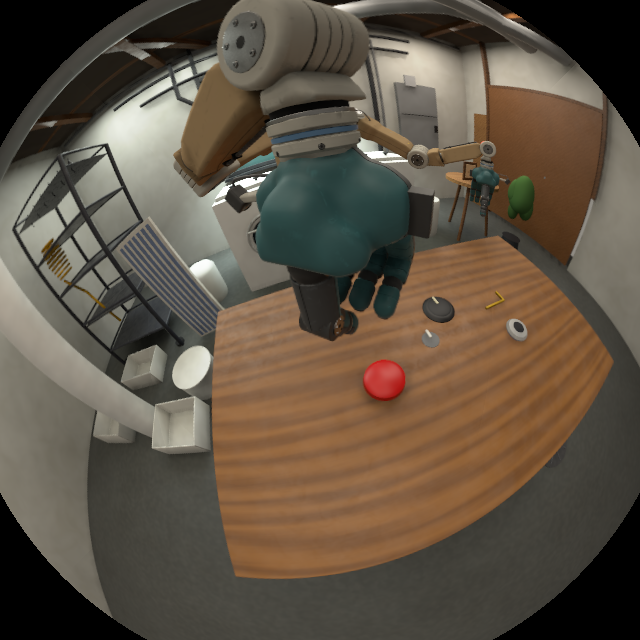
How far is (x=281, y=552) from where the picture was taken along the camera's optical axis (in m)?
0.247

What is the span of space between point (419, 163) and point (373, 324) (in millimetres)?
778

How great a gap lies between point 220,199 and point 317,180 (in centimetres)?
183.7

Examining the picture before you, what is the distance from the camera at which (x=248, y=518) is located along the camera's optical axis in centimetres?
30.2

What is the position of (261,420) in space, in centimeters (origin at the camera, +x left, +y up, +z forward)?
(13.3, -22.9, 45.2)

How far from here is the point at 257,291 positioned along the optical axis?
212.0 cm

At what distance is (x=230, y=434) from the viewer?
1.432ft

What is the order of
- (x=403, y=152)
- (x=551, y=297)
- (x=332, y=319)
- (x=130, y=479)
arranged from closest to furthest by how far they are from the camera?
(x=332, y=319), (x=551, y=297), (x=403, y=152), (x=130, y=479)

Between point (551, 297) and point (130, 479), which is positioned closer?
point (551, 297)

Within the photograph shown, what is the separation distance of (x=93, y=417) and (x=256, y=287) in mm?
2567

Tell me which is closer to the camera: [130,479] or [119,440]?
[130,479]

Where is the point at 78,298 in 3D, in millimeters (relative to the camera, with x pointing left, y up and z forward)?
(3054, 272, 1538)

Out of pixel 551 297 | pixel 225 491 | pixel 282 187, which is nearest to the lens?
pixel 282 187

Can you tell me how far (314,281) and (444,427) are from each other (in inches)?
16.55

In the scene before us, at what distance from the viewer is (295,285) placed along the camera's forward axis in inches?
6.16

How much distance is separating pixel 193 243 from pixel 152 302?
1.190m

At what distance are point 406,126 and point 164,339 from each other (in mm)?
4111

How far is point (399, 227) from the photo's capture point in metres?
0.120

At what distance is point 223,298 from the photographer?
7.049ft

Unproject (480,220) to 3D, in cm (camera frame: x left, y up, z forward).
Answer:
(-242.4, 150.2, 244.8)

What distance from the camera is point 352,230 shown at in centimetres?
11.6

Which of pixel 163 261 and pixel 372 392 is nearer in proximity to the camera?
pixel 372 392

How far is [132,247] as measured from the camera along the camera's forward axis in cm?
105.3
